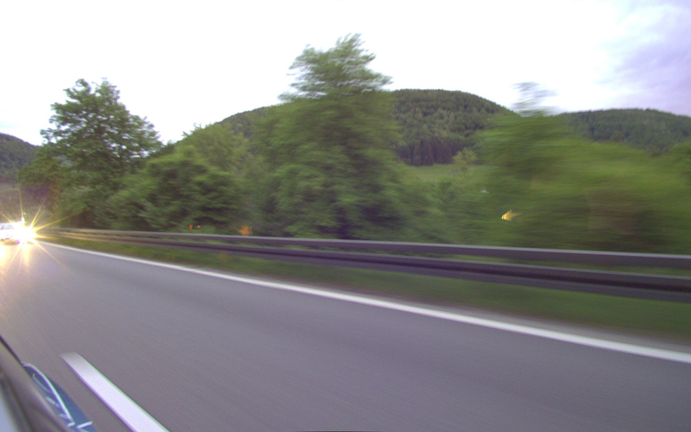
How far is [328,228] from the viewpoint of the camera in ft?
82.4

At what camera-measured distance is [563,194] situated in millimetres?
10640

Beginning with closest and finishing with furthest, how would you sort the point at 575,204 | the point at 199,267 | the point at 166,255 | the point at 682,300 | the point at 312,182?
the point at 682,300 < the point at 575,204 < the point at 199,267 < the point at 166,255 < the point at 312,182

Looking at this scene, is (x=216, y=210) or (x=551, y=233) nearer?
(x=551, y=233)

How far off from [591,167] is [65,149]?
41.3m

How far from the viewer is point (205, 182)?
77.7 feet

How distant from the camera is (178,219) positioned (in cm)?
2519

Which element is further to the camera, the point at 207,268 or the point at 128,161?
the point at 128,161

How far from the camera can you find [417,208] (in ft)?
103

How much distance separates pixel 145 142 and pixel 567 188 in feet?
131

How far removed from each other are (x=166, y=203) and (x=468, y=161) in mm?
67659

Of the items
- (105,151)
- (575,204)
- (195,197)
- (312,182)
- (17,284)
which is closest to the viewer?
(17,284)

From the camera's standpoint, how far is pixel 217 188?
926 inches

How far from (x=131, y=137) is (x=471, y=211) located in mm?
32935

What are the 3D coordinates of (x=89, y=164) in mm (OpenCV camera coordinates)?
(-23591, -4608, 33798)

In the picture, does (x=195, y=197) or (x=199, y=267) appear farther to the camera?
(x=195, y=197)

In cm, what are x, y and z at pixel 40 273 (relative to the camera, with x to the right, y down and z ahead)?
(-912, 173, 1093)

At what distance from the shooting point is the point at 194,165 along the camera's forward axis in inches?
982

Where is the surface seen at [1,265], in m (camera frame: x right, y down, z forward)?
(-12.31, 1.81, 13.04)

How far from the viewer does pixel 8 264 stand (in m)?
13.5

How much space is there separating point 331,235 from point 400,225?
18.2 ft

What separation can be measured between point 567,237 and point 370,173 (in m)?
15.9

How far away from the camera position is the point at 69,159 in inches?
1240
